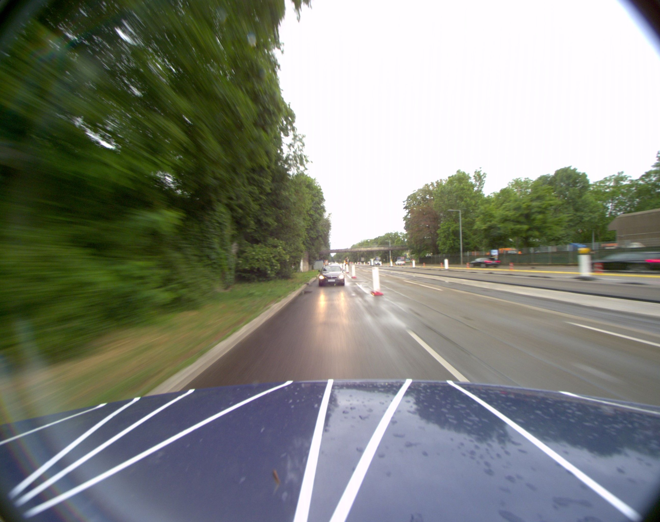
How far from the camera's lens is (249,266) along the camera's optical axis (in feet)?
48.6

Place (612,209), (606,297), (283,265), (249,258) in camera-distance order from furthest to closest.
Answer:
(612,209) > (283,265) > (249,258) > (606,297)

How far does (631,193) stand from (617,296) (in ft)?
298

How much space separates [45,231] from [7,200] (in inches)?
33.8

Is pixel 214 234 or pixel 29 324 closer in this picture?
pixel 29 324

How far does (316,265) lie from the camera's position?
5471 centimetres

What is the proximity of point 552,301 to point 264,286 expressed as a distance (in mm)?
13018

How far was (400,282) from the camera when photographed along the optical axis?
1384 centimetres

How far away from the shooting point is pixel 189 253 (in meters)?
8.06

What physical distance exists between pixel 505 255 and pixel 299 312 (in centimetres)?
4012

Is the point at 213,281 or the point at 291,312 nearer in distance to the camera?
the point at 291,312

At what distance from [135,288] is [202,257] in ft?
17.5

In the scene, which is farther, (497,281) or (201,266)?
(497,281)

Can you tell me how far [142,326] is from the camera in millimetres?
5292

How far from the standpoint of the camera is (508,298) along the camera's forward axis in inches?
300

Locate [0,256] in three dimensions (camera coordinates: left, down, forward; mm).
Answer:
(4388, -95, 3073)

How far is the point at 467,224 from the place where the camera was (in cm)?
5272

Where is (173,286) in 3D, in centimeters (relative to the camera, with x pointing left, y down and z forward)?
(485, 71, 711)

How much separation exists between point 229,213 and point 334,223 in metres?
49.1

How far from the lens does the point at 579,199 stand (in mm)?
55102

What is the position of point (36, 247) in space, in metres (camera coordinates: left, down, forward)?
(4.54, -0.25, 3.57)

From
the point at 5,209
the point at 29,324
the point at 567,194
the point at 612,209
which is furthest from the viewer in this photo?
the point at 612,209

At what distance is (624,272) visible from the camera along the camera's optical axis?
522 inches
